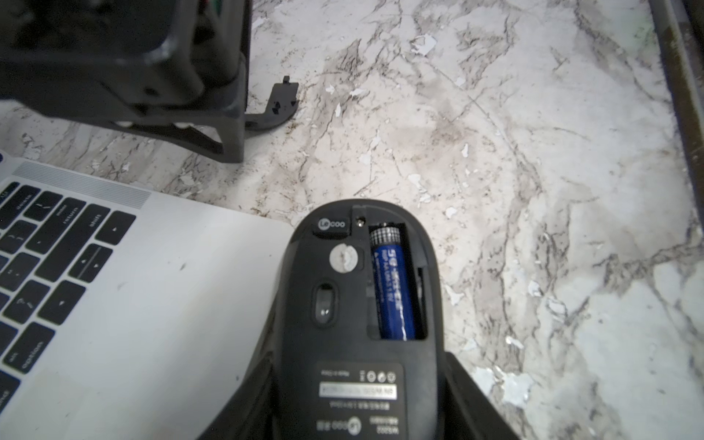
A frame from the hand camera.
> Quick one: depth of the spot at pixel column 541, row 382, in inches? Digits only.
3.8
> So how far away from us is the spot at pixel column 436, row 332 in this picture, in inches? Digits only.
3.2
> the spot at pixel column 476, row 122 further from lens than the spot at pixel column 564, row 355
yes
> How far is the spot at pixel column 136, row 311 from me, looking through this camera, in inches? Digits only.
4.5
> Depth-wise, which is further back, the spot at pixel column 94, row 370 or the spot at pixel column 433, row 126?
spot at pixel column 433, row 126
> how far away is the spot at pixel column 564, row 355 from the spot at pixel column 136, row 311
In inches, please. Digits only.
7.3
